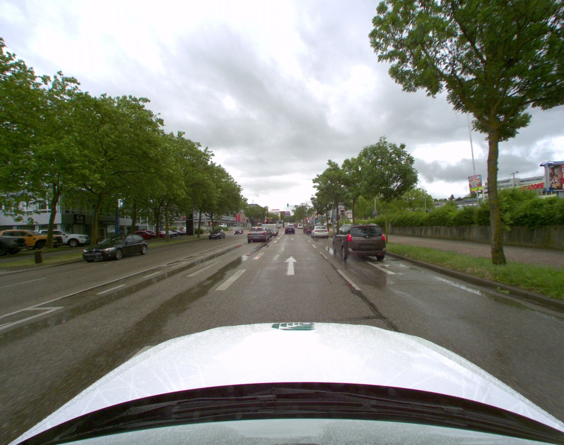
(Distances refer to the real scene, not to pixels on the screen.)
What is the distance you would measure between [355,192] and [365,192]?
18.4ft

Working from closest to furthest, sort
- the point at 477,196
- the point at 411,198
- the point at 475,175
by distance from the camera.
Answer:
the point at 477,196
the point at 475,175
the point at 411,198

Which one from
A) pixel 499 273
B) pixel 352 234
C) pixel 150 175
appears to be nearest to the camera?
pixel 499 273

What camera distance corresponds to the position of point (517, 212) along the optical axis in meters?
12.5

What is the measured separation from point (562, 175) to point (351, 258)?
30311 millimetres

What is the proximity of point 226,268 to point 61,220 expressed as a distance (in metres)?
32.3

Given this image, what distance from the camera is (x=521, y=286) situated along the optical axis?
552 cm

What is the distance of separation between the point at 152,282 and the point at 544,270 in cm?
1002

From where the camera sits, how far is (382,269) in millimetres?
8650

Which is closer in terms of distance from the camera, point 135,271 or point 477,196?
point 135,271

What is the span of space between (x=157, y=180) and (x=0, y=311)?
1915cm

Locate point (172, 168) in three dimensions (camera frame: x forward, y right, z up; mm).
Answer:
(19439, -8040, 3901)

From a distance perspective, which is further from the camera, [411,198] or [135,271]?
[411,198]

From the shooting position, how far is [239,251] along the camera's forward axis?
16392 millimetres

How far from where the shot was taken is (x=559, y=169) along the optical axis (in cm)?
2555

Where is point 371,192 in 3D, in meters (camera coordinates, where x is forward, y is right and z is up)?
(16.41, 5.71, 1.88)

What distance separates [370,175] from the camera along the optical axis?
1592 centimetres

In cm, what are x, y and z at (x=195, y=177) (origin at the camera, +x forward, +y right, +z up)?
(2865, -939, 484)

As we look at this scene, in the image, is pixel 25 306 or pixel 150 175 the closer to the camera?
pixel 25 306

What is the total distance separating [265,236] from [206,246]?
5.94 m

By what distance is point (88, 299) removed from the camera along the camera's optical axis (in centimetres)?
596

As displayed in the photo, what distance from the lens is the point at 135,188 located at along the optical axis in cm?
2328

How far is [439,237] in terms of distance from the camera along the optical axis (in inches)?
785
